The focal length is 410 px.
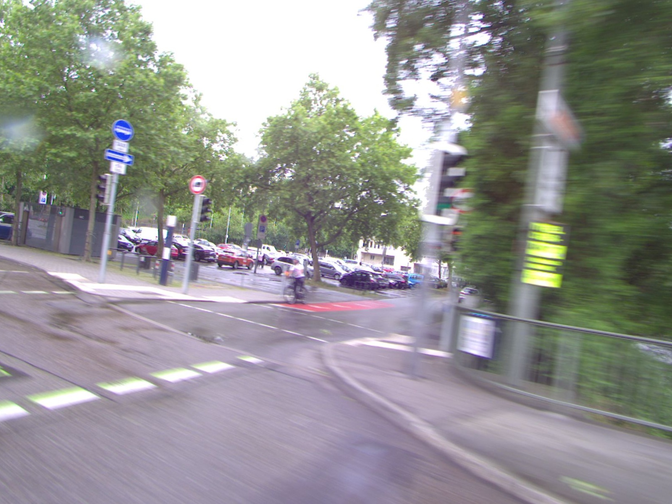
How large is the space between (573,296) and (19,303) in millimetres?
10065

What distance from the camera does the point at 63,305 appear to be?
812 centimetres

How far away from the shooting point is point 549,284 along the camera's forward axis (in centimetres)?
598

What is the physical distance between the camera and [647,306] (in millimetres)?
7109

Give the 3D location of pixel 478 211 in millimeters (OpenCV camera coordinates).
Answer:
(2838, -766, 8486)

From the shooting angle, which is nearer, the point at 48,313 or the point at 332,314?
the point at 48,313

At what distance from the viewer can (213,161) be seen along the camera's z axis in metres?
30.5

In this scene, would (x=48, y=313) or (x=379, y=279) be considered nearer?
(x=48, y=313)

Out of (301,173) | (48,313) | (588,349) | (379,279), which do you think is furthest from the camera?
(379,279)

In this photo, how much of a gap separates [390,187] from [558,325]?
27117 mm

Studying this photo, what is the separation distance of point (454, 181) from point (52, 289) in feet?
33.0

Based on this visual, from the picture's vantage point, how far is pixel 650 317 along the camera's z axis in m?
7.04

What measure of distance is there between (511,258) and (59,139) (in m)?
18.9

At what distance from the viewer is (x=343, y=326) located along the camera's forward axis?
41.6 ft

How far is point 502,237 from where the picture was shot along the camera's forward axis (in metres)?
7.82

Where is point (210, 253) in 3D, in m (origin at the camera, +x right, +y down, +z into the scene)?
(-12.27, 0.17, 39.81)

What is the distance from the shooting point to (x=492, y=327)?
546 cm

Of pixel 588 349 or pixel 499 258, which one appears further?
pixel 499 258

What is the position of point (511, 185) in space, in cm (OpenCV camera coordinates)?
(325, -118, 791)

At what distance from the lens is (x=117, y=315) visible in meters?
8.06

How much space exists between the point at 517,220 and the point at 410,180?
10.0 ft

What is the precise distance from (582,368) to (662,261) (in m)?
3.88

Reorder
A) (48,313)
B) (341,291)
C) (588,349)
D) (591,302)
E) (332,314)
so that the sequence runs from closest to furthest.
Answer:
1. (588,349)
2. (591,302)
3. (48,313)
4. (332,314)
5. (341,291)
